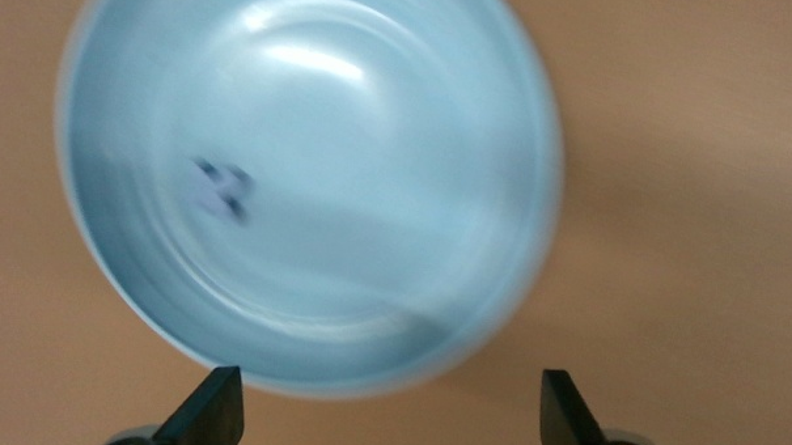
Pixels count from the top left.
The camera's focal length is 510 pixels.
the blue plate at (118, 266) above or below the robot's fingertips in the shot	Above.
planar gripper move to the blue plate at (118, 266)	Left 0.12 m / up 0.03 m.
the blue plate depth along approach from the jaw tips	0.06 m.
